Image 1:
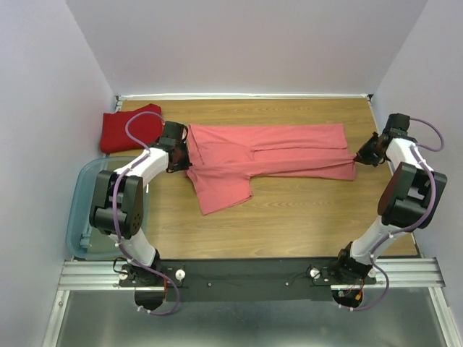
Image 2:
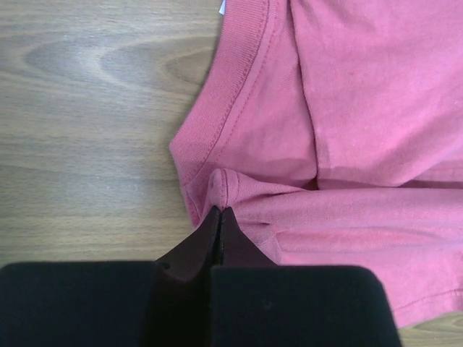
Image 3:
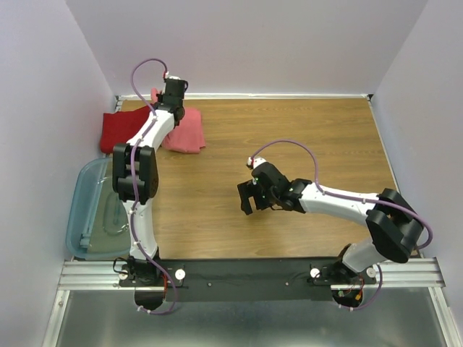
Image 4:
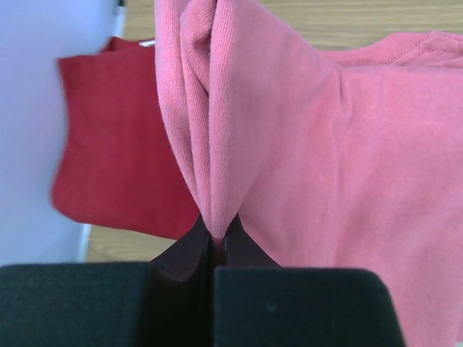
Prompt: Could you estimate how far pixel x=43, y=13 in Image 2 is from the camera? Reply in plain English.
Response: Somewhere near 5.4 in.

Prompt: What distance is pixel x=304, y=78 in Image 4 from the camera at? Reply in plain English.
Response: Looks like 7.6 in.

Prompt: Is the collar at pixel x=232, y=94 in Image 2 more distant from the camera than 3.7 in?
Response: Yes

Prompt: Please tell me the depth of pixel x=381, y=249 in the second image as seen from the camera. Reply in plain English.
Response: Around 8.2 in.

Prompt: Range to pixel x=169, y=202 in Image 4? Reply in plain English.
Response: Estimated at 10.6 in.

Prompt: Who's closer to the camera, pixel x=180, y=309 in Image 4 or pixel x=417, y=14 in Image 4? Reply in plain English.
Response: I'd say pixel x=180, y=309 in Image 4.

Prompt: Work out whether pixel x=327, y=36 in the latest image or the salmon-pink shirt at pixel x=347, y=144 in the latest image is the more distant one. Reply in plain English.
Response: Pixel x=327, y=36 in the latest image is further.

